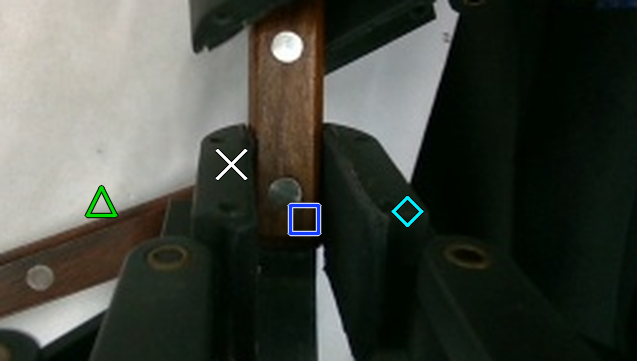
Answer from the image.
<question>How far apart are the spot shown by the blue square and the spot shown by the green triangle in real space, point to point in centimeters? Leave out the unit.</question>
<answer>6.7</answer>
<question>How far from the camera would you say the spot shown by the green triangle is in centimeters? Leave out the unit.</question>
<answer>13.1</answer>
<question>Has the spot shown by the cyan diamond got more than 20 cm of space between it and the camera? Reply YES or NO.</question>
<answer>NO.</answer>
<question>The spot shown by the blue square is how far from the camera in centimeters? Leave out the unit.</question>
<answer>9.0</answer>
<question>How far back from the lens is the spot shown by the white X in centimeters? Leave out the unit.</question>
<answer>8.2</answer>
